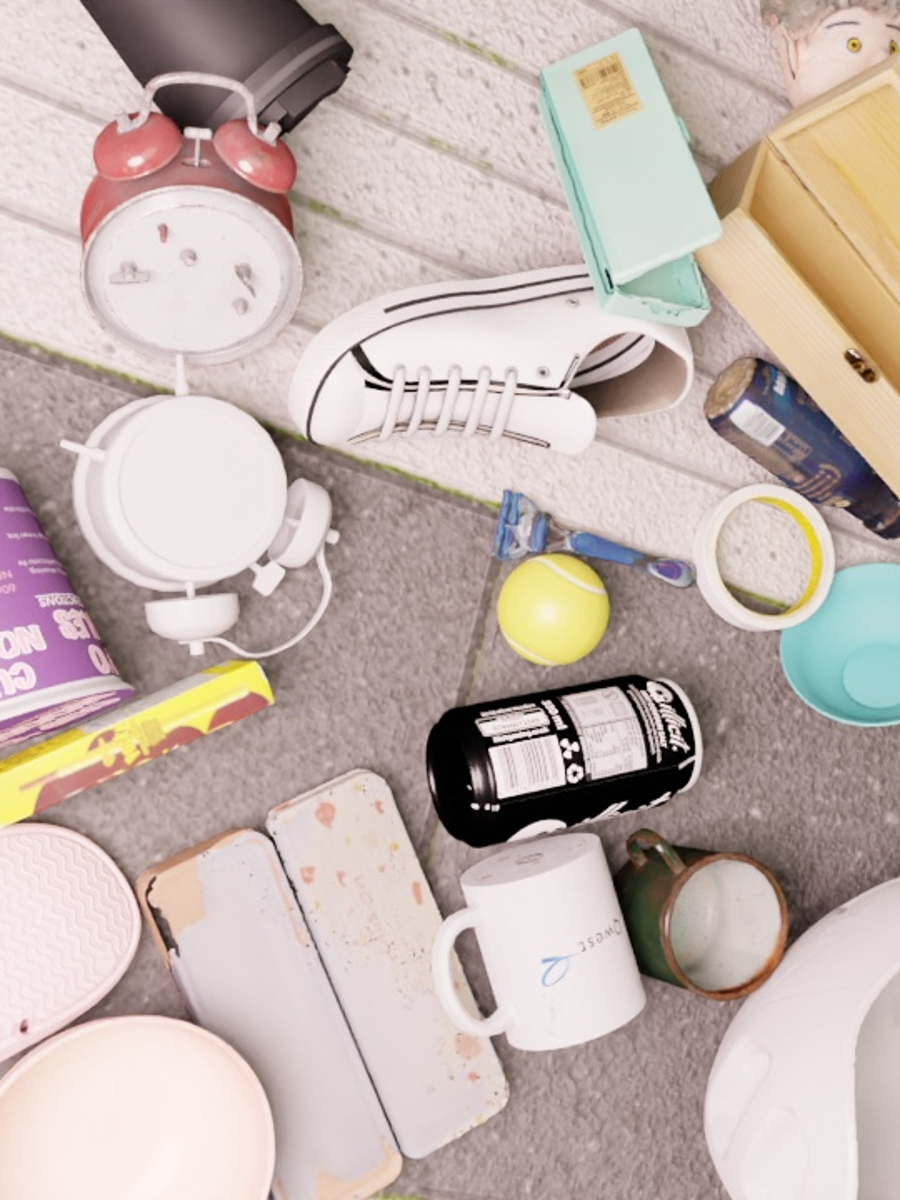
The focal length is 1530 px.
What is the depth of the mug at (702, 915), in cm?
91.3
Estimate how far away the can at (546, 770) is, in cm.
88.5
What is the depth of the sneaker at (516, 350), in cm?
85.8
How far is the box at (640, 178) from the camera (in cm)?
88.0
